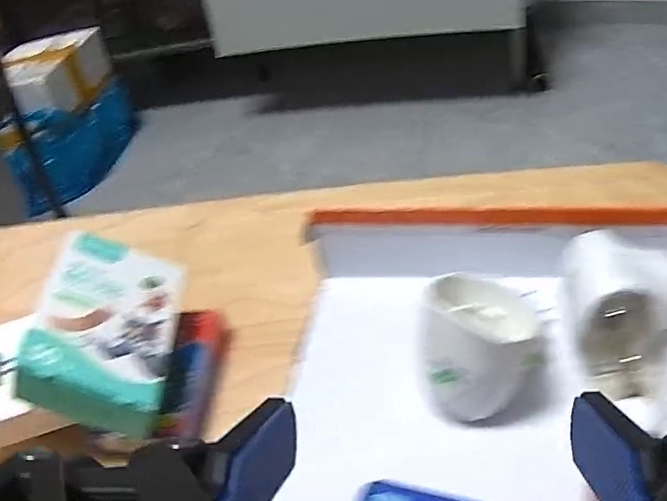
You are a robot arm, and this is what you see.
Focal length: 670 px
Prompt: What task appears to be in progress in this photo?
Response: The gripper appears to be moving over a table to handle the items in a shallow white box.

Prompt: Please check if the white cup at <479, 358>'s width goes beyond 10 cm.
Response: nope

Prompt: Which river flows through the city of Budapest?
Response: The Danube

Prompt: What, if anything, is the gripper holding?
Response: The gripper does not appear to be holding anything.

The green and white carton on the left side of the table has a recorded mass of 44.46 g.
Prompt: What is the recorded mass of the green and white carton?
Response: The recorded mass of the carton is 44.46 g.

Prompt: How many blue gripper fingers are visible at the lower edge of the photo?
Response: Two

